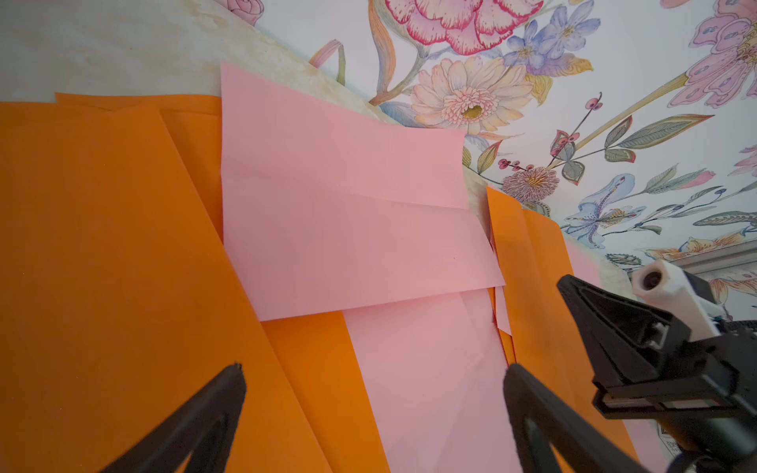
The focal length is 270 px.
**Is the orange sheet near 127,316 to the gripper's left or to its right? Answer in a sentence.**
To reach the orange sheet near 127,316, the hand has to go left.

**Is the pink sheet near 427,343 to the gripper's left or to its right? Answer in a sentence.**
To reach the pink sheet near 427,343, the hand has to go right.

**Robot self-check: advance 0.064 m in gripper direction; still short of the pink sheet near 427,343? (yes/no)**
Yes

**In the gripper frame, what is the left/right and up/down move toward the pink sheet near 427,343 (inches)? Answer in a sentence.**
The in-plane displacement from the gripper axis to the pink sheet near 427,343 amounts to 1.8 in right and 4.0 in down.

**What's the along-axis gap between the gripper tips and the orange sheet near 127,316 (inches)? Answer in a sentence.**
The orange sheet near 127,316 lies ahead of the gripper tips, along the gripper axis, by 1.6 in.

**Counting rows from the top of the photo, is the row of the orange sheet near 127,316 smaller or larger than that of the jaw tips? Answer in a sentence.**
The row number is smaller for the orange sheet near 127,316.

